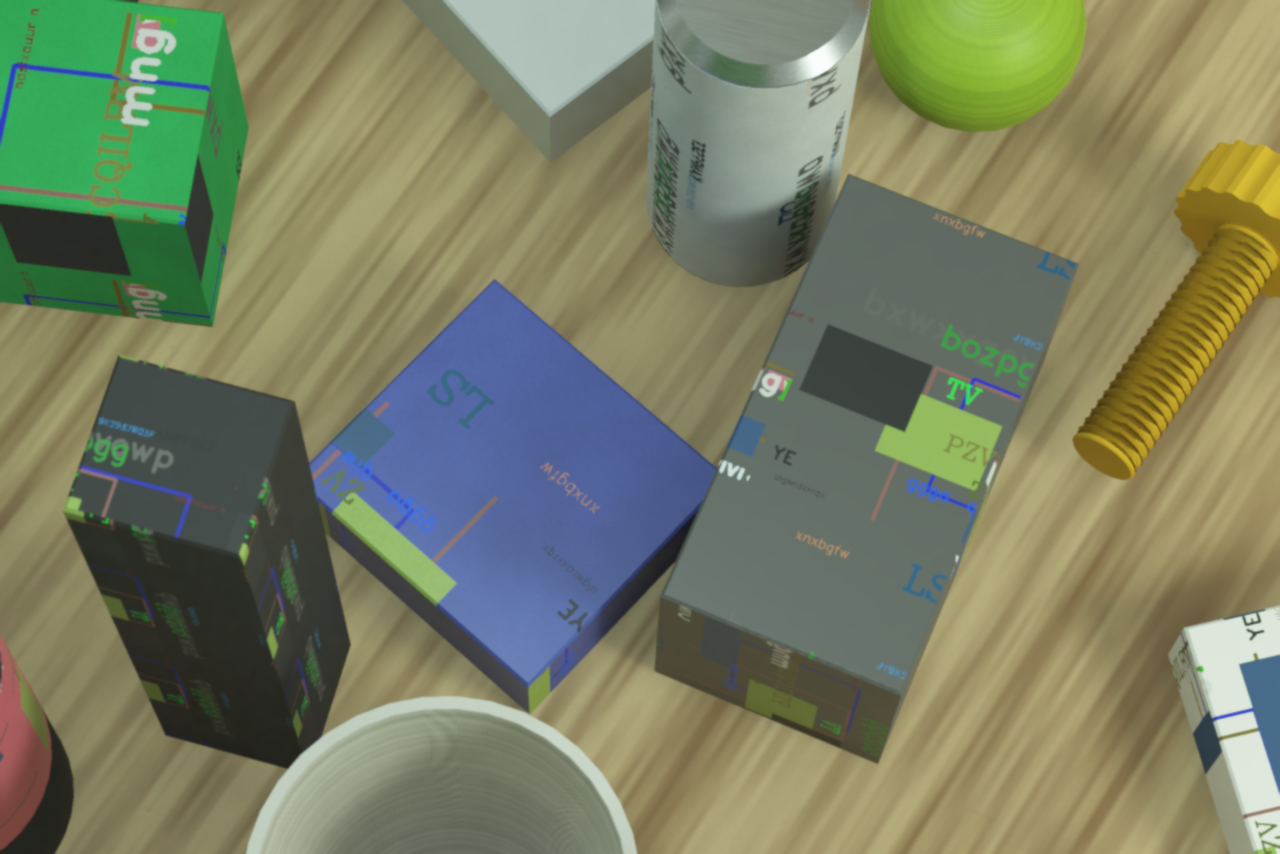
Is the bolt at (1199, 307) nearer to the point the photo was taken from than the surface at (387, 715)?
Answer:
no
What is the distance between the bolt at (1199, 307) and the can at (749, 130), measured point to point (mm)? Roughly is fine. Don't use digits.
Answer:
one hundred forty-six millimetres
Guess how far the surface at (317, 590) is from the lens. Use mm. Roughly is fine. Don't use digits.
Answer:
eight hundred four millimetres
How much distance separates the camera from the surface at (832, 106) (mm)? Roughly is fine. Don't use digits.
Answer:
eight hundred twenty-six millimetres
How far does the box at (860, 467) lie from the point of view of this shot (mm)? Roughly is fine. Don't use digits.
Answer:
eight hundred thirty millimetres
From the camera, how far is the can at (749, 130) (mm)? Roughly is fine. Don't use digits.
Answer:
eight hundred twenty-two millimetres
